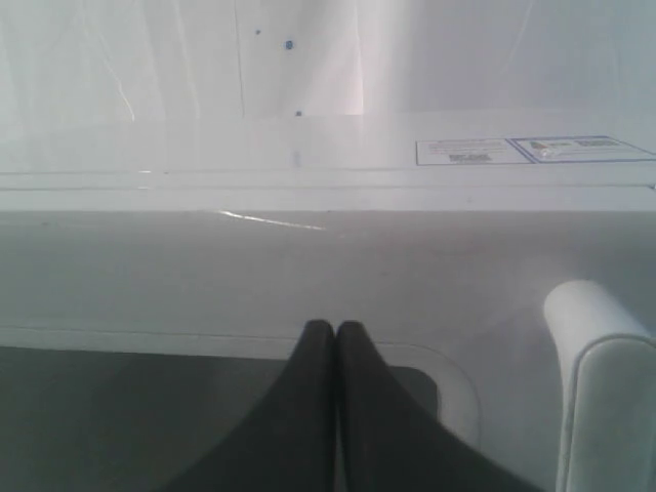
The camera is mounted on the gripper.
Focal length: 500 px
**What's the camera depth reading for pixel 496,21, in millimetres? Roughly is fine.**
~536 mm

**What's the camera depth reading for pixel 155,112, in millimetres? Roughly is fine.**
~624 mm

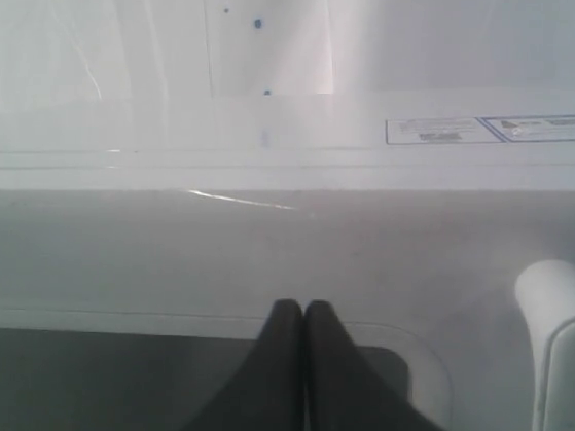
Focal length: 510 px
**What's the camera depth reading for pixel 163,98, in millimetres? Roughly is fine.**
~617 mm

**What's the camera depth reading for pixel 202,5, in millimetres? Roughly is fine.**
~579 mm

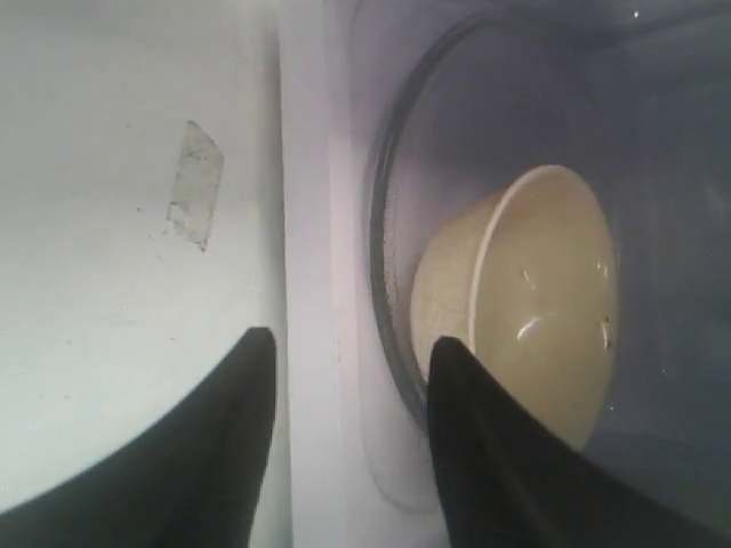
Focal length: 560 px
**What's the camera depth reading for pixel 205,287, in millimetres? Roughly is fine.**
~242 mm

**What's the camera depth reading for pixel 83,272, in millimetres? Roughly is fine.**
~204 mm

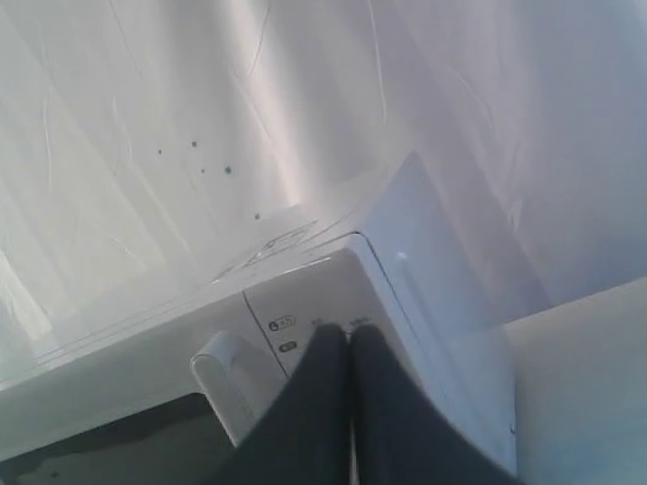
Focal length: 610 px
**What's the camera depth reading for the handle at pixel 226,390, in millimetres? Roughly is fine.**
~387 mm

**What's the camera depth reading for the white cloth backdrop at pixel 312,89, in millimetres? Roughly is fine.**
~792 mm

